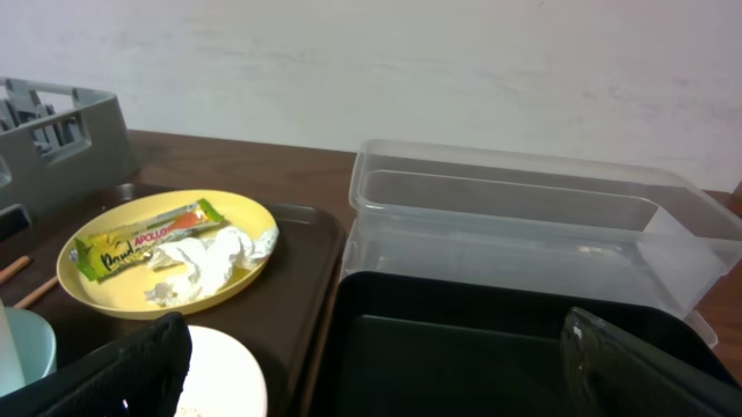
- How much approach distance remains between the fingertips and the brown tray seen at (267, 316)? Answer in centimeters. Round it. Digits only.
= 17
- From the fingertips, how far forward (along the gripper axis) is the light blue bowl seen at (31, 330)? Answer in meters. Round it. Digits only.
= 0.10
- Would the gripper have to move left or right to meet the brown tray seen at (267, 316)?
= left
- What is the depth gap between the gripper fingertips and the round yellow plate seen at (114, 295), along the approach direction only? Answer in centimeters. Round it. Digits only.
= 18
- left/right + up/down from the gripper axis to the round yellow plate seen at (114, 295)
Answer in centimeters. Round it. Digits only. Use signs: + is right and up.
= [-21, -12]
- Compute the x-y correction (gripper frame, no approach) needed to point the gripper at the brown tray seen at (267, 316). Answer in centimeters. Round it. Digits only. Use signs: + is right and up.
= [-8, -14]
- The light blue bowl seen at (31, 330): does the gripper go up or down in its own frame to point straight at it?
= down
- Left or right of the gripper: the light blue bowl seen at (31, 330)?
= left
